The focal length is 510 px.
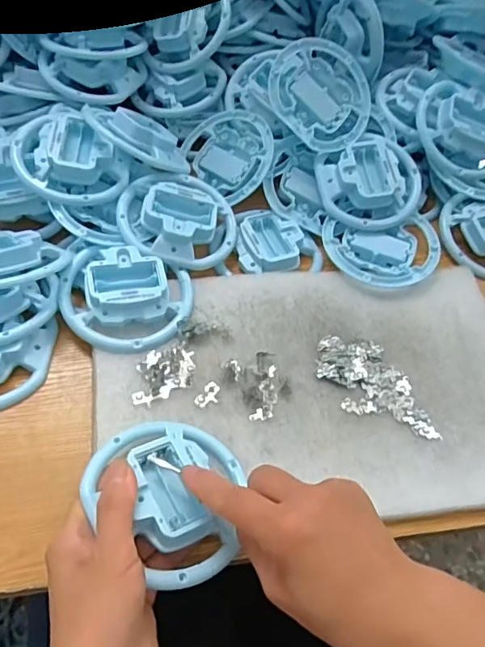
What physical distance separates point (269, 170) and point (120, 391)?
24.5 centimetres

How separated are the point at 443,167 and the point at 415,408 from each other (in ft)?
0.815

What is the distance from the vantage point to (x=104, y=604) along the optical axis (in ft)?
0.794

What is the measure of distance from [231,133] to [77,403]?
303 millimetres

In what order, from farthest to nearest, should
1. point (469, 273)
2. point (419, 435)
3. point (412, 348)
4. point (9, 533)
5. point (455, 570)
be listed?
1. point (455, 570)
2. point (469, 273)
3. point (412, 348)
4. point (419, 435)
5. point (9, 533)

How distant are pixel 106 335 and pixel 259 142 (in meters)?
0.237

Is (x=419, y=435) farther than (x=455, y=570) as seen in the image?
No

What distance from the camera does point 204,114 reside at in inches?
20.95

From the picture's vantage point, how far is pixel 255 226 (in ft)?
1.544

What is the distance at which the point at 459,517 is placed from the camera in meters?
0.341

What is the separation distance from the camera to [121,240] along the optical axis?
425 millimetres

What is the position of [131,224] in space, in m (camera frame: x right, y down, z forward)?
(-0.096, -0.085, 0.437)

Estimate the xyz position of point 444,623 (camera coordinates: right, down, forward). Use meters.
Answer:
(0.095, 0.141, 0.239)

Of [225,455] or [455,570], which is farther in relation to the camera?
[455,570]

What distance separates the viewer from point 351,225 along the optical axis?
0.470 meters

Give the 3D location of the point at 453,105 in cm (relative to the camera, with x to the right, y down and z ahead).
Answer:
(20.2, -20.8, 48.5)

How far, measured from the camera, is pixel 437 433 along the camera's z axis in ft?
1.214

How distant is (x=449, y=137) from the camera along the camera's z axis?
0.483 m

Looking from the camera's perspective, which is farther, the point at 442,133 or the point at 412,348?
the point at 442,133

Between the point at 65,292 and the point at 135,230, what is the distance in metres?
0.081

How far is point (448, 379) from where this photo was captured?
0.398 m

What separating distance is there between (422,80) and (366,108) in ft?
0.247

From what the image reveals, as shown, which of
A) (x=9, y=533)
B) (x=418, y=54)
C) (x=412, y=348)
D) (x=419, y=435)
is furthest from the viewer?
(x=418, y=54)
